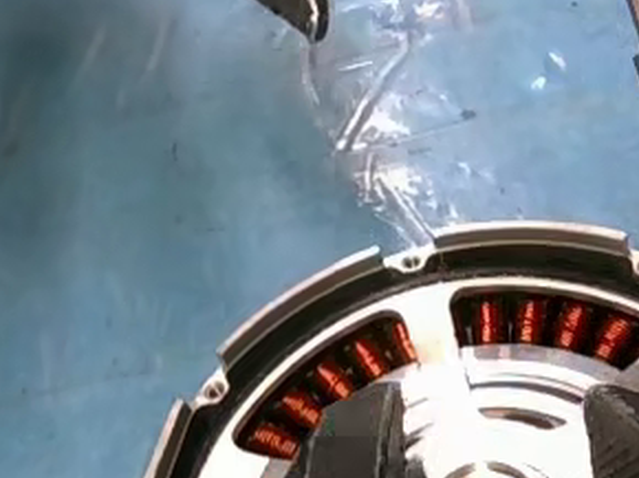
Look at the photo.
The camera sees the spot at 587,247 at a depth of 11cm.
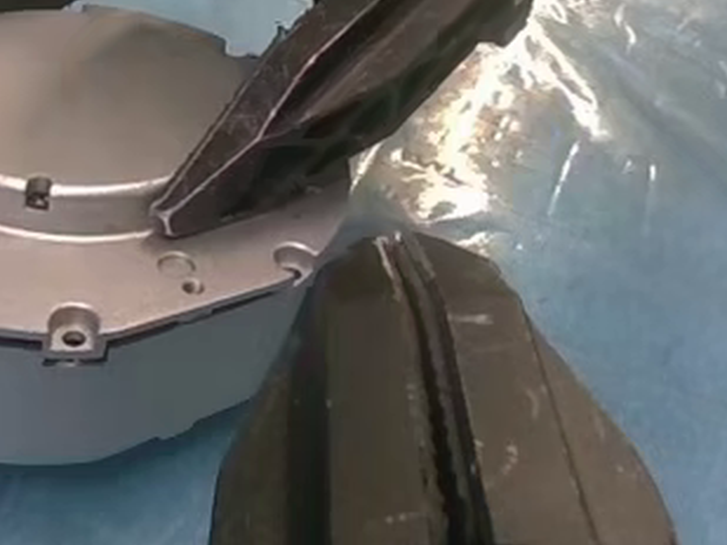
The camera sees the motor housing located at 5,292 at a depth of 11cm.
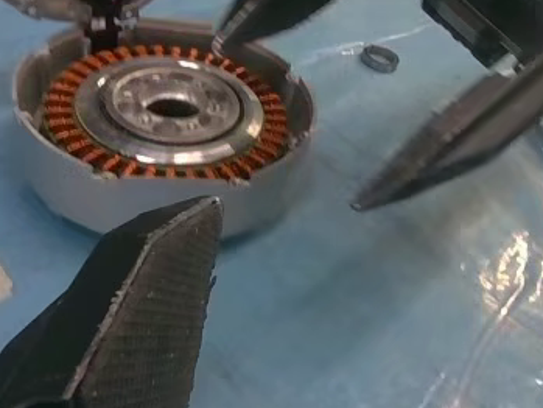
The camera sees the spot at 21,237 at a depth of 19cm.
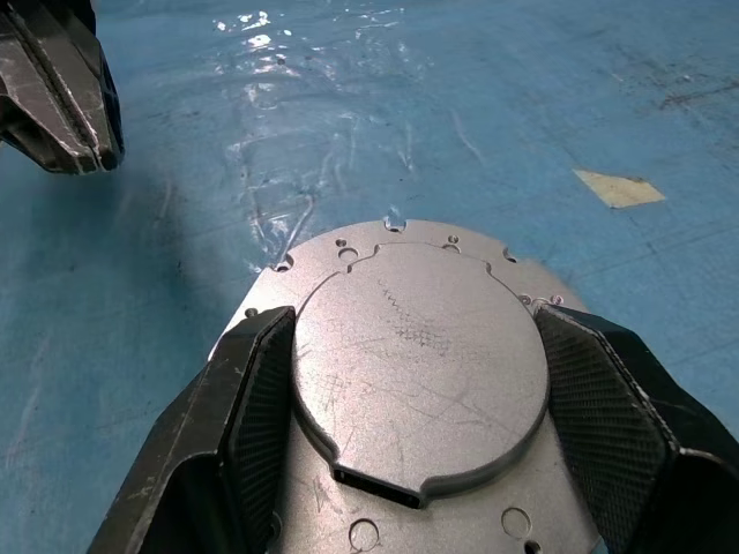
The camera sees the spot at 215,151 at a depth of 22cm.
